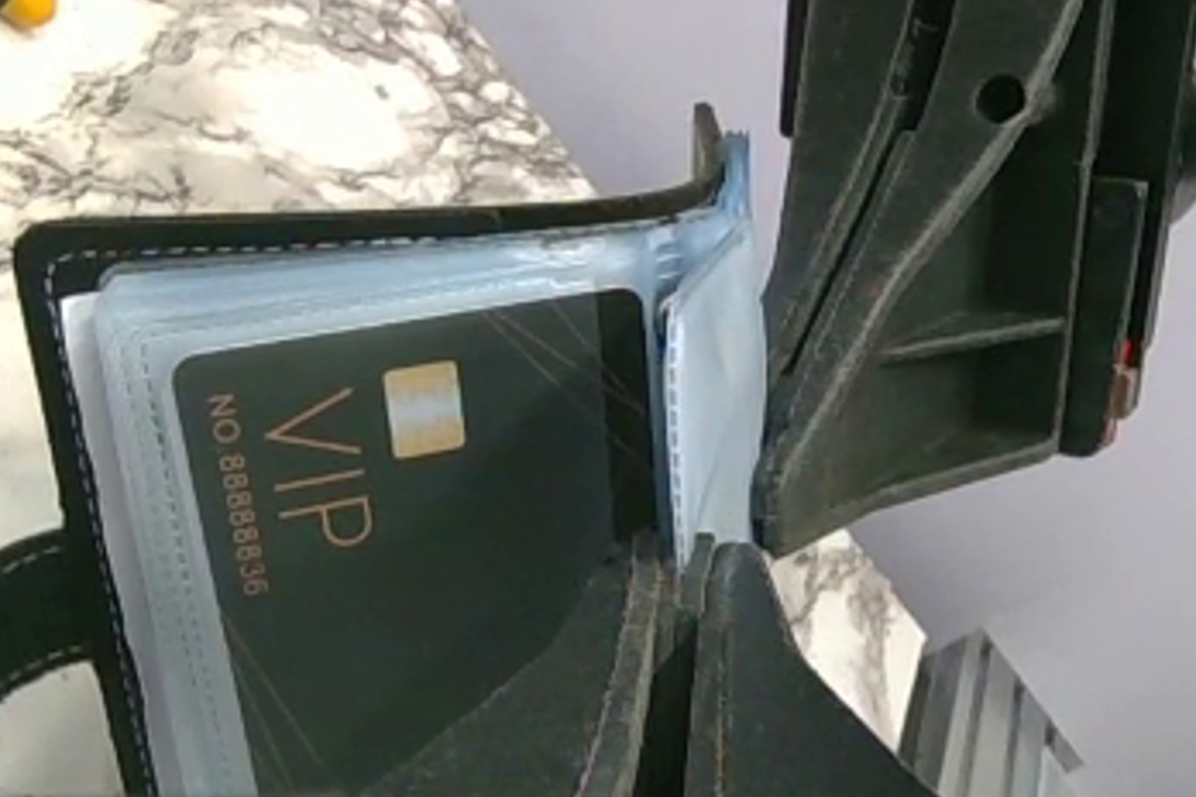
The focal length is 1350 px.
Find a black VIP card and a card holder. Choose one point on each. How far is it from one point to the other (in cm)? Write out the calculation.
Black VIP card: pixel (414, 489), depth: about 16.4 cm
Card holder: pixel (568, 242), depth: about 16.0 cm
Difference across the image: about 3.5 cm
Depth difference = 16.4 - 16.0 = 0.4 cm
Straight-line distance = sqrt(difference across the image^2 + depth difference^2) = sqrt(3.5^2 + 0.4^2) = 3.5 cm
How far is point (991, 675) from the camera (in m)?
0.67
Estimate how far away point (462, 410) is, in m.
0.16
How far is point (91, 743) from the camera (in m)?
0.27
